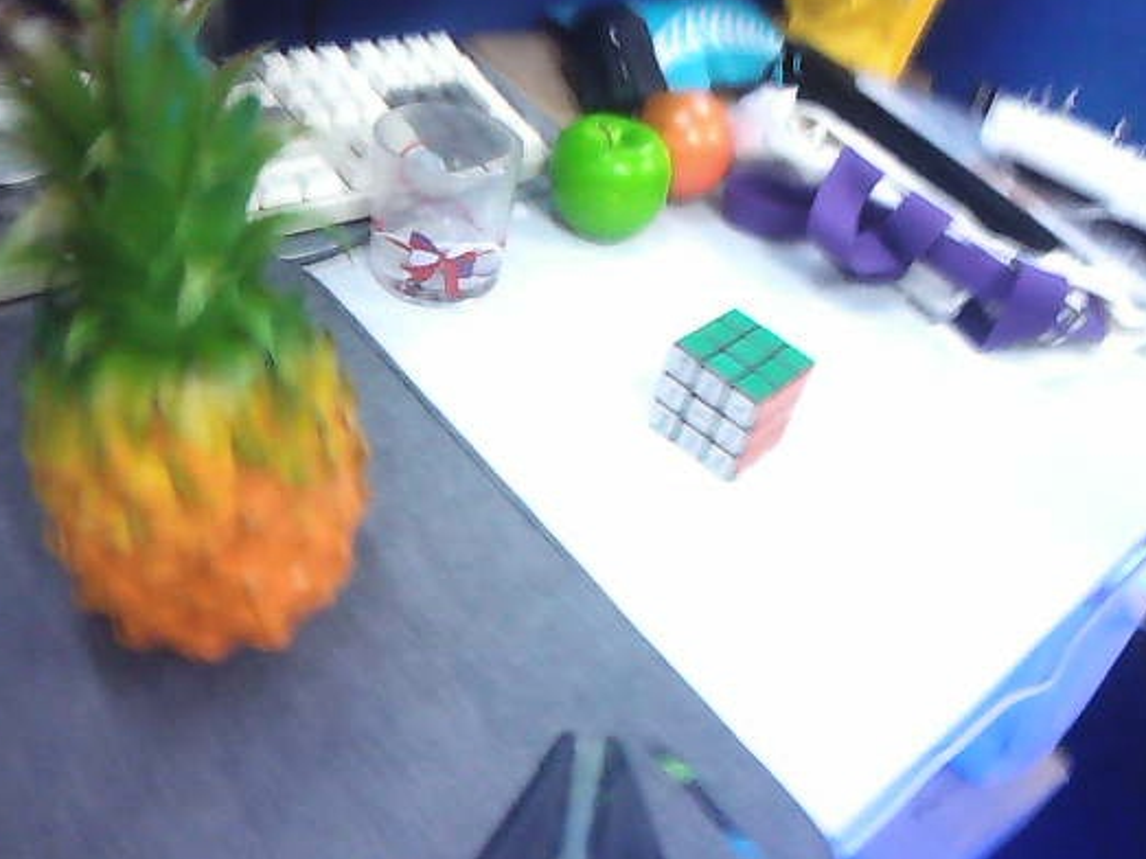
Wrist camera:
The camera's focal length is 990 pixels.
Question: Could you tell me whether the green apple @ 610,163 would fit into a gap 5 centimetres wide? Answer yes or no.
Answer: No

